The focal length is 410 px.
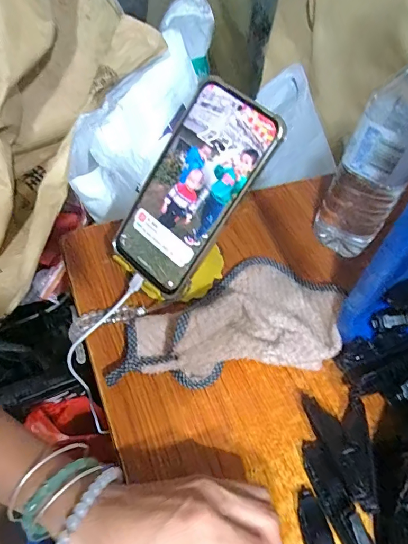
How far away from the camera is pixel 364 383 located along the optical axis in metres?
0.336

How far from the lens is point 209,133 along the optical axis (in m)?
0.326

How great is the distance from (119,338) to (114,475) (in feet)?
0.394

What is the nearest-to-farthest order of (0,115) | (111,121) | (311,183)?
(311,183) → (0,115) → (111,121)

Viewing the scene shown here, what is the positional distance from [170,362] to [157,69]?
0.624m

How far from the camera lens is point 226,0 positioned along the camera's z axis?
1.135 meters

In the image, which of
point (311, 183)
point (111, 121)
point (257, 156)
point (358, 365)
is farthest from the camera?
point (111, 121)

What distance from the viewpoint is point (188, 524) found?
0.225 metres

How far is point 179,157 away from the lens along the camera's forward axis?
0.337 meters

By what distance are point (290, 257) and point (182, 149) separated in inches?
7.77

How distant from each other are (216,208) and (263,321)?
0.339 ft

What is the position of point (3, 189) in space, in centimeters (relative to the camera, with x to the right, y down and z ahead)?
(-34.5, -14.1, 70.0)

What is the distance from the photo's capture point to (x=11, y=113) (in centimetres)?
68.0

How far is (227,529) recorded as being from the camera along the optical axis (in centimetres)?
22.8

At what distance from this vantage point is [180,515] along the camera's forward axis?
228mm

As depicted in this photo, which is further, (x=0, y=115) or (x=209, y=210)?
(x=0, y=115)

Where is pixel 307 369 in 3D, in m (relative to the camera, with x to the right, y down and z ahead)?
(0.091, 0.086, 0.362)

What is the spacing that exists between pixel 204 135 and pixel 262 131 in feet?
0.159

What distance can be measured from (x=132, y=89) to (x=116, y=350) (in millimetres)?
551

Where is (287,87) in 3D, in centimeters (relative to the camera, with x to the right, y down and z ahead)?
(13.9, -30.9, 69.7)

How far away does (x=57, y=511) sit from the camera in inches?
9.41

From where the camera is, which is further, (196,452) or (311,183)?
(311,183)

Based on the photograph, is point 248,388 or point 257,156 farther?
point 248,388
